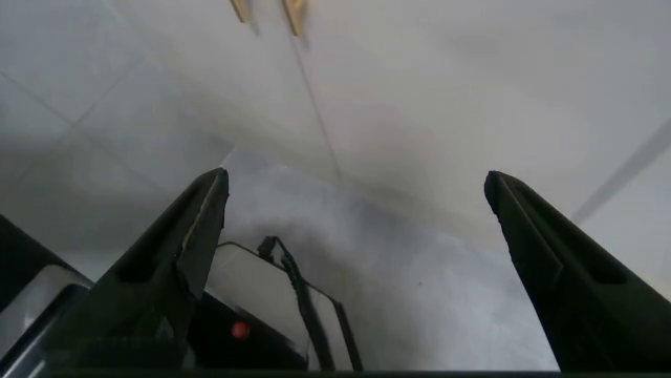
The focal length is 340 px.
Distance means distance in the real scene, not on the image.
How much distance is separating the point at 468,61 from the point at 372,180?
411 mm

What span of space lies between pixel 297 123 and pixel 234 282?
326mm

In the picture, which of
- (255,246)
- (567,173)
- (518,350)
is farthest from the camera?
(255,246)

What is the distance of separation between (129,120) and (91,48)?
16.3 centimetres

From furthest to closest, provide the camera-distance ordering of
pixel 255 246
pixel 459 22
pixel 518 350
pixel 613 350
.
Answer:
pixel 255 246, pixel 518 350, pixel 459 22, pixel 613 350

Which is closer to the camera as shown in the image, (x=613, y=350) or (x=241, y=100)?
(x=613, y=350)

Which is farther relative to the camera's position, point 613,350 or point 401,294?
point 401,294

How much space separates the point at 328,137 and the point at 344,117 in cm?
9.9

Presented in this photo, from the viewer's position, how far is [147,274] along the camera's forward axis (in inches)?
3.45

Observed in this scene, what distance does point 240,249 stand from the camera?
0.689 meters

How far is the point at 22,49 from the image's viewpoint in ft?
1.827

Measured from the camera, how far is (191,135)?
919 mm

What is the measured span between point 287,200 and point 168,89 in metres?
0.392

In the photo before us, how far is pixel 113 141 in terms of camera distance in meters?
0.754

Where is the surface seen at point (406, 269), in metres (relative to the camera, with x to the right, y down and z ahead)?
(0.161, 0.185, 0.777)

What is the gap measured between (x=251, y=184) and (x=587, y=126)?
799mm

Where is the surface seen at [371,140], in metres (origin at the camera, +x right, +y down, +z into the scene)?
(0.061, -0.077, 0.568)

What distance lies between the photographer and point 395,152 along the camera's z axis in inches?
22.26

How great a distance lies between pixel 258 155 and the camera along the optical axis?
3.241 feet

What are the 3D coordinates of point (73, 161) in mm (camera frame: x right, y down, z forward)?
(-534, -53, 699)

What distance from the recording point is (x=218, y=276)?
659 mm

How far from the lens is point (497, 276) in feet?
2.373

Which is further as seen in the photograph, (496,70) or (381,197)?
(381,197)
